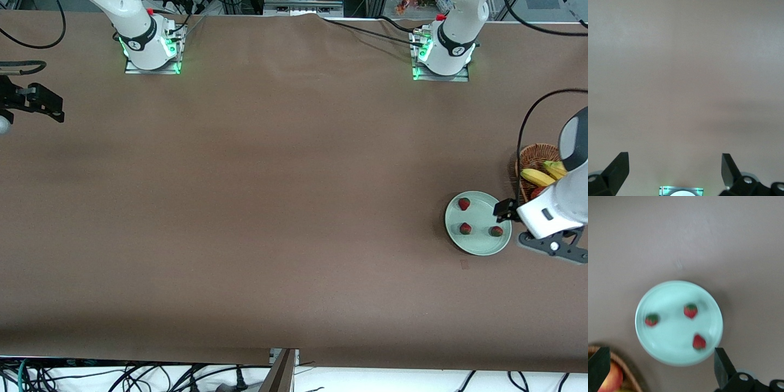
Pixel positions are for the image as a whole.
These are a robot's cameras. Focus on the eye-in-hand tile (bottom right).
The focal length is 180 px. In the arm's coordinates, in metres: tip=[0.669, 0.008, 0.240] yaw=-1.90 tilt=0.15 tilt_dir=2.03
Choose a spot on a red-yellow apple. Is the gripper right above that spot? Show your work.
Red-yellow apple: pixel (611, 379)
Where the gripper would land: (680, 291)
Error right in the picture ≈ -0.152 m
Error up in the picture ≈ -0.188 m
Picture right, in the arm's axes = (cos(yaw), sin(yaw)) = (cos(-1.90), sin(-1.90)) = (-0.323, -0.946)
Picture up, in the arm's axes = (-sin(yaw), cos(yaw)) = (0.946, -0.323)
Move = error right × picture right + error up × picture up = -0.152 × (-0.323, -0.946) + (-0.188) × (0.946, -0.323) = (-0.129, 0.205) m
New position = tip + move = (0.669, 0.008) + (-0.129, 0.205) = (0.540, 0.213) m
Distance to move = √((-0.129)² + 0.205²) = 0.242 m
Lined up (within 0.02 m)? 0.242 ≥ 0.02, so no
